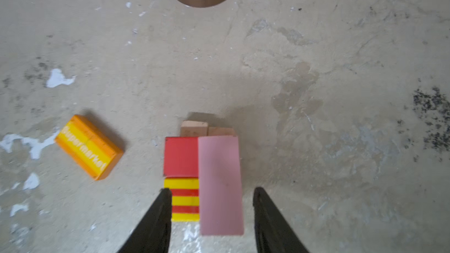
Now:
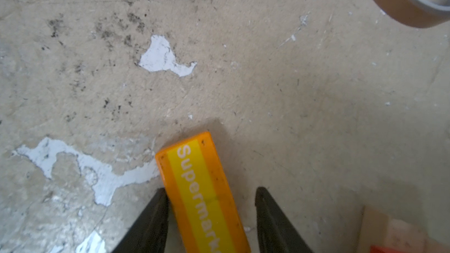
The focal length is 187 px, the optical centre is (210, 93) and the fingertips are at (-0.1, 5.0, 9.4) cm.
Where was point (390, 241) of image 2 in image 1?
[183, 133]
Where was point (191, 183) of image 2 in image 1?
[74, 140]
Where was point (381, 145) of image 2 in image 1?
[193, 84]
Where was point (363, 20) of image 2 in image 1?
[174, 16]
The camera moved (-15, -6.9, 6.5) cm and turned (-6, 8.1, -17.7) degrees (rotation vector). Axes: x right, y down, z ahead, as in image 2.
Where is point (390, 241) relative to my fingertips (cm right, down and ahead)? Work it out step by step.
Match in image 1: (183, 133)
Lens distortion: small
Corrected for the turn = (183, 133) rotated by (6, -8.1, 17.7) degrees = (148, 100)
Shift in x = 148 - 390 = -242 px
Pixels from centre = 148 - 210 = -62 px
Depth = (focal length × move right - pixels from centre × move ahead) / shift = (187 × (-15) - (-62) × 6.5) / (-242) = (-2805 - (-403)) / (-242) = -2402 / (-242) = 9.9 cm
Right of the camera ≈ 9.6 cm
Down from the camera ≈ 7.4 cm
From the fingertips = (right, down, depth) - fingertips = (9.6, 7.4, 9.9) - (-0.1, 5.0, 9.4) = (9.7, 2.4, 0.5) cm
Between the fingers? no
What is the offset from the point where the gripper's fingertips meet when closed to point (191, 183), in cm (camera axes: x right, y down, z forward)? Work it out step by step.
Match in image 1: (74, 140)
Lens distortion: small
Corrected for the turn = (74, 140) rotated by (6, -8.1, 17.7) degrees = (24, 72)
Shift in x = 24 - 191 = -167 px
Pixels from centre = 24 - 210 = -186 px
Depth = (focal length × move right - pixels from centre × move ahead) / shift = (187 × (-15) - (-186) × 6.5) / (-167) = (-2805 - (-1209)) / (-167) = -1596 / (-167) = 9.6 cm
Right of the camera ≈ -1.0 cm
Down from the camera ≈ 4.3 cm
From the fingertips = (right, down, depth) - fingertips = (-1.0, 4.3, 9.6) - (-0.1, 5.0, 9.4) = (-0.9, -0.7, 0.2) cm
Between the fingers? yes
